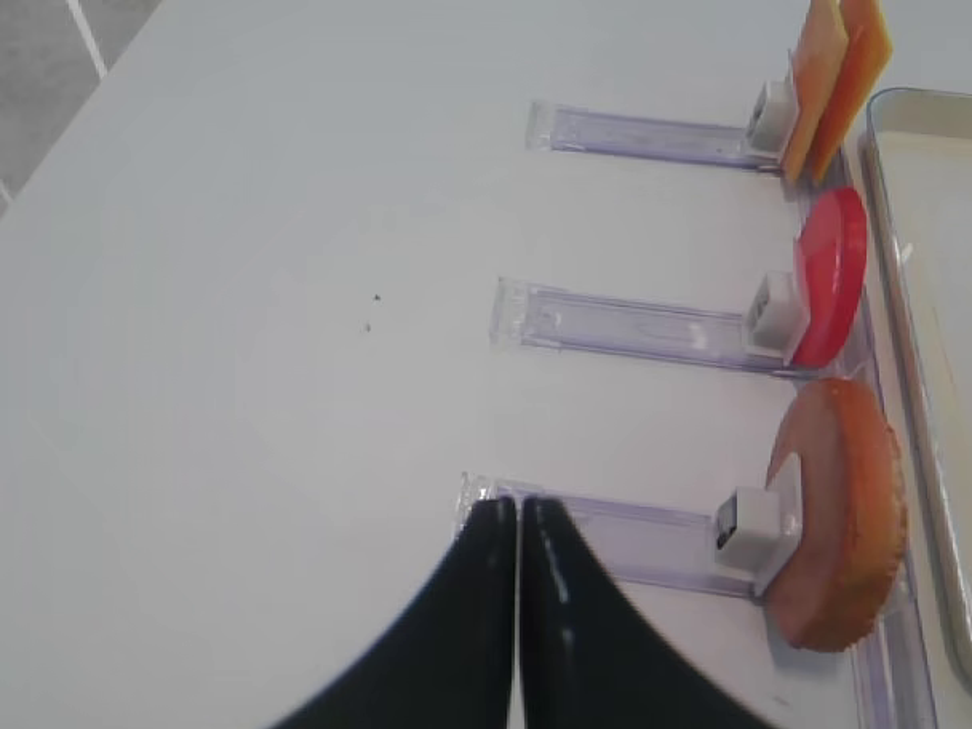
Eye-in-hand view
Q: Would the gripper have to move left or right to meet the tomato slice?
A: right
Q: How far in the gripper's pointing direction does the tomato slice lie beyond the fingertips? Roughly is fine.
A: 21cm
